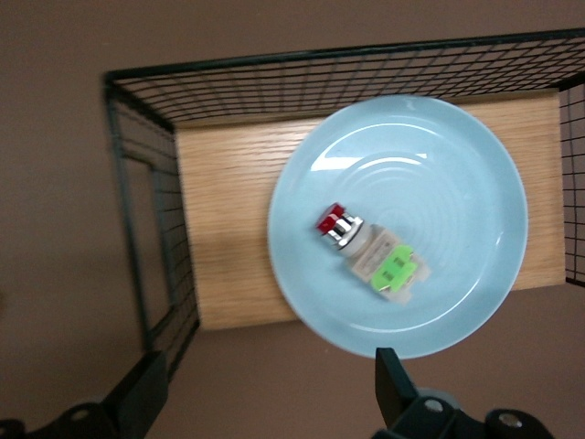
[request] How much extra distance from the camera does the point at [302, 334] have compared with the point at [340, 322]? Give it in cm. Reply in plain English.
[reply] Measured from the camera, the point at [302, 334] sits behind the point at [340, 322] by 13 cm.
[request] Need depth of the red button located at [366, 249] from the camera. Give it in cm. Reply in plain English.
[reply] The red button located at [366, 249] is at a depth of 29 cm.
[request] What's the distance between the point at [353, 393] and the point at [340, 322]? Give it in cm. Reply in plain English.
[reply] The distance from the point at [353, 393] to the point at [340, 322] is 19 cm.
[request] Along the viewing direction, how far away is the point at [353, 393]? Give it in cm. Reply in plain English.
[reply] Looking through the camera, the point at [353, 393] is about 44 cm away.
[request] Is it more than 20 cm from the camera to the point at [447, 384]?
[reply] Yes
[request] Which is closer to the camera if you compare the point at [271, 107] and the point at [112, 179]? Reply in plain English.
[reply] Checking the point at [271, 107] against the point at [112, 179], the one with less depth is the point at [271, 107].
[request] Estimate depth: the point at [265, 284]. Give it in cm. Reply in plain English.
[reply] The range from the camera to the point at [265, 284] is 32 cm.
